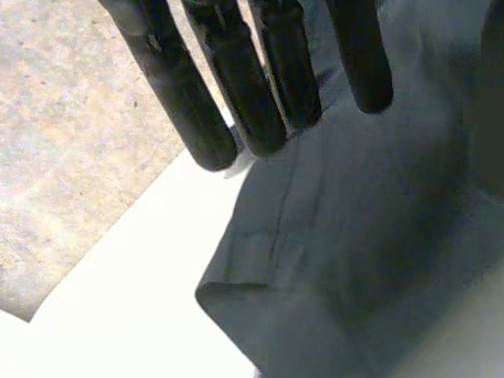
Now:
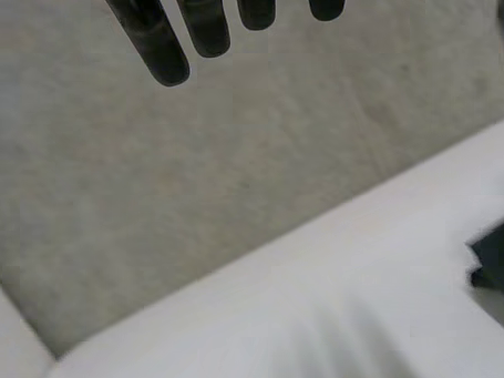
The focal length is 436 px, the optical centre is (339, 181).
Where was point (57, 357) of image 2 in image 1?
[28, 319]
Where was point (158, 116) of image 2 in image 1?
[14, 61]
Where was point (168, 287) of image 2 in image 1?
[106, 223]
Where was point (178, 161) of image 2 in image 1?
[58, 101]
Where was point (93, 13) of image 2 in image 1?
out of view
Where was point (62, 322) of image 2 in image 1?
[17, 289]
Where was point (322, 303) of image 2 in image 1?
[240, 175]
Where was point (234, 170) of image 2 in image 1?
[119, 92]
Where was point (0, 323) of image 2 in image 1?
out of view
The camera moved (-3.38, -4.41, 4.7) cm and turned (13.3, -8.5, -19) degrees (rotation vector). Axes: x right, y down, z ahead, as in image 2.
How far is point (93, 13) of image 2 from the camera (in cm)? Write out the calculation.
Same point in image 1: out of view, so can't triangulate
Depth ≈ 58.1 cm
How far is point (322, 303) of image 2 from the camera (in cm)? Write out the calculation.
Same point in image 1: (240, 175)
Lens distortion: small
Without the rotation = (240, 175) rotated by (-13.3, 8.5, 19) degrees = (295, 254)
Shift in y = 254 - 303 = -49 px
Pixels from centre = 254 - 181 = 73 px
Depth = (focal length × move down - pixels from centre × move ahead) / shift = (436 × (-4.41) - 73 × 4.7) / (-49) = (-1922.76 - 343.1) / (-49) = -2265.86 / (-49) = 46.2 cm
